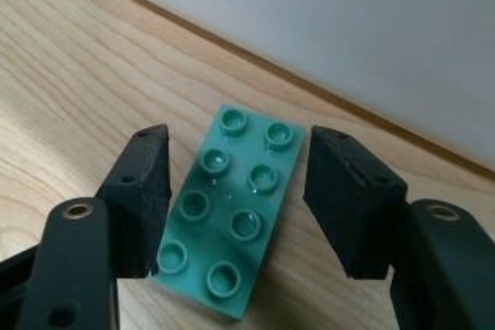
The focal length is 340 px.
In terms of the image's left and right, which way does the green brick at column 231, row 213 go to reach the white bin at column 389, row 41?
right
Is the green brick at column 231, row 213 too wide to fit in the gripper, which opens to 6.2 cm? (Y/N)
N
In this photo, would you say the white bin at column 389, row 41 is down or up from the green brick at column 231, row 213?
up
